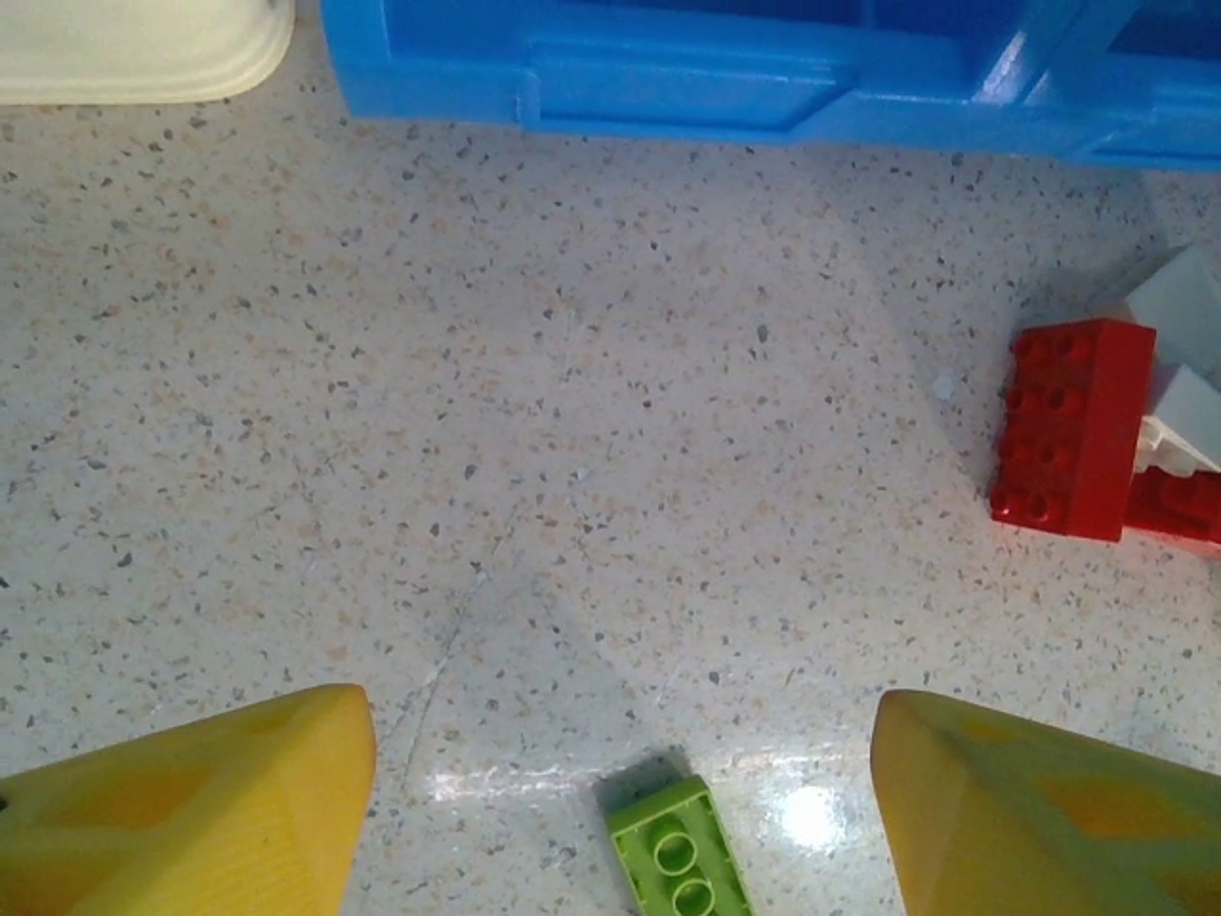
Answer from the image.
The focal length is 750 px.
Depth to the red lego at (1075, 401), please. Give it in meters. A rough figure will do. -> About 0.21 m from the camera.
So how far away from us is the green lego at (672, 844) in this picture? Give it in meters. A rough figure will do. -> Depth: 0.22 m.
Tell me how long the red lego at (1075, 401) is, end to end. Give it in meters. A rough figure will do. -> I'd say 0.06 m.
